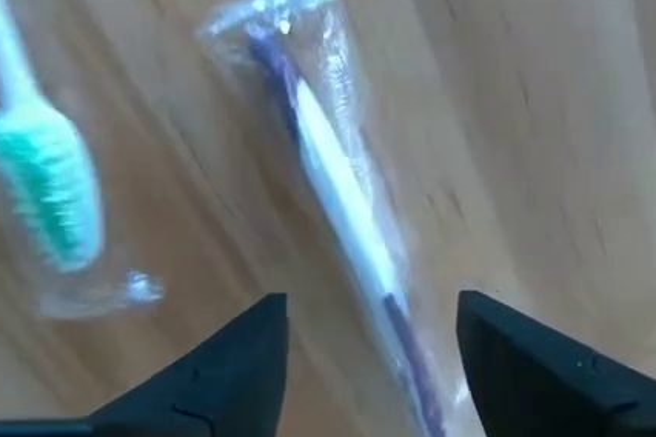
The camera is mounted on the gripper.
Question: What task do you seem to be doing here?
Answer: Probably picking up a wrapped item

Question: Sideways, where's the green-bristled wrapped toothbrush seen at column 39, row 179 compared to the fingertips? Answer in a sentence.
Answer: The arm's lateral step to align the jaws with the green-bristled wrapped toothbrush seen at column 39, row 179 is 65 mm to the left.

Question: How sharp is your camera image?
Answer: The image is rather soft and blurry, especially on the wrapped items.

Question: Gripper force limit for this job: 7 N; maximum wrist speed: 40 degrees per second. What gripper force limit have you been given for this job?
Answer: 7 N

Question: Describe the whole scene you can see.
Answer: Two items in clear plastic wrappers lie on a wooden surface. One, at the left edge, is a toothbrush with green bristles, and the other is a long, thin white and purple item near the middle. Two dark gripper fingers reach in from the bottom of the view.

